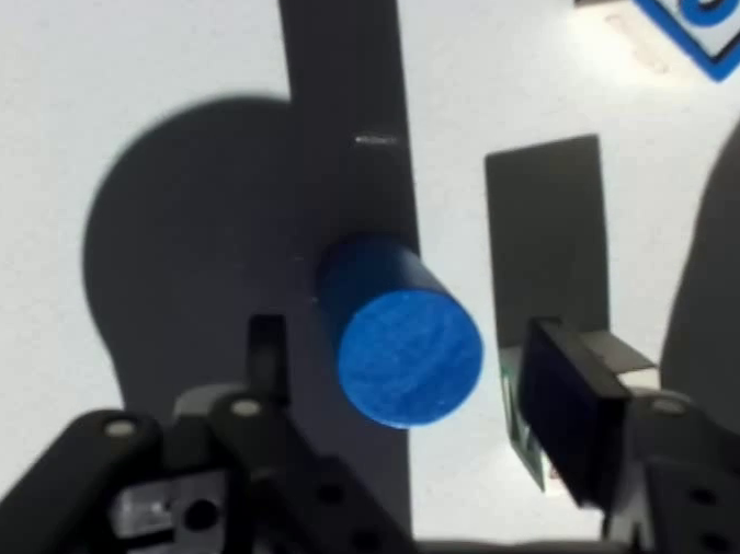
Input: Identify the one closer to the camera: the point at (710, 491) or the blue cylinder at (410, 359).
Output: the point at (710, 491)
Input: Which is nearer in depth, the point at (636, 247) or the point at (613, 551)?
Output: the point at (613, 551)
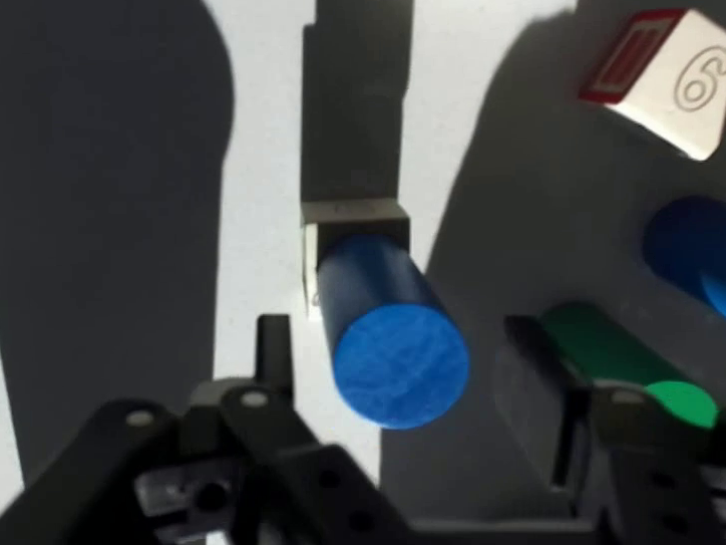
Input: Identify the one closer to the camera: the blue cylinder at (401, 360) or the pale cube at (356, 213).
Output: the blue cylinder
